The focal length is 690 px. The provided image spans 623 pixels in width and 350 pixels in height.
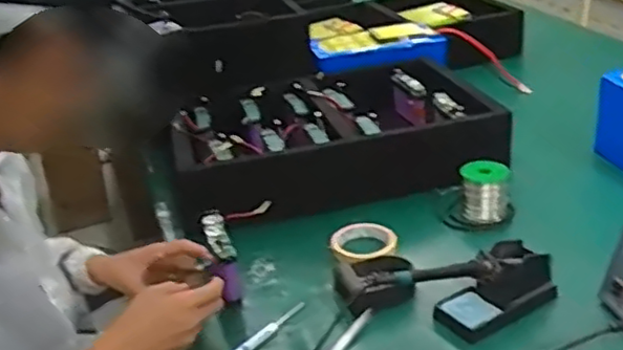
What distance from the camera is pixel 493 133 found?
3.729 feet

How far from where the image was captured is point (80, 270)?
34.90 inches

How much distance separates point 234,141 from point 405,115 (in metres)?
0.381

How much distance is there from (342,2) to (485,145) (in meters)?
0.787

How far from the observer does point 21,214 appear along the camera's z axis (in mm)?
783

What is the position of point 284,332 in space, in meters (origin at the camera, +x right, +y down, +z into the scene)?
(-0.032, 0.191, 0.835)

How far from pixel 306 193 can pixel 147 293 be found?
0.420 m

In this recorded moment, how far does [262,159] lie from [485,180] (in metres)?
0.337

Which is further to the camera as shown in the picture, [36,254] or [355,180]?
[355,180]

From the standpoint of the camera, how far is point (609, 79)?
1115 mm

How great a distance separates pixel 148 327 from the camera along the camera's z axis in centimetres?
74.6

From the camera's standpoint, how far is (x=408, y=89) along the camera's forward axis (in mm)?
1315

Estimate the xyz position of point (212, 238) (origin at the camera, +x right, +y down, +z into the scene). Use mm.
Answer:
(-126, 81, 879)

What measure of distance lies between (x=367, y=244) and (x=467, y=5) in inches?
37.11

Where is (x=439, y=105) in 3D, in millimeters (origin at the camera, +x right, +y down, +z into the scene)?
(226, -123, 1205)

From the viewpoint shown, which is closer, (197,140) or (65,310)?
(65,310)

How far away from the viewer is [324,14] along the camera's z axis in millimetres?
1741

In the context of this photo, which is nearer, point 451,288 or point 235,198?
point 451,288

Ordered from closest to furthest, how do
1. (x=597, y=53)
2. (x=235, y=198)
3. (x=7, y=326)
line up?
(x=7, y=326) → (x=235, y=198) → (x=597, y=53)

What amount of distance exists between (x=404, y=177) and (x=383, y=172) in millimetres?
43

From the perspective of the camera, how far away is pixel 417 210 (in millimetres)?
1095

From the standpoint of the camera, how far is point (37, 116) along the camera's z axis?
680 mm

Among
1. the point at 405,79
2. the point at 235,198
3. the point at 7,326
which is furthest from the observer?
the point at 405,79
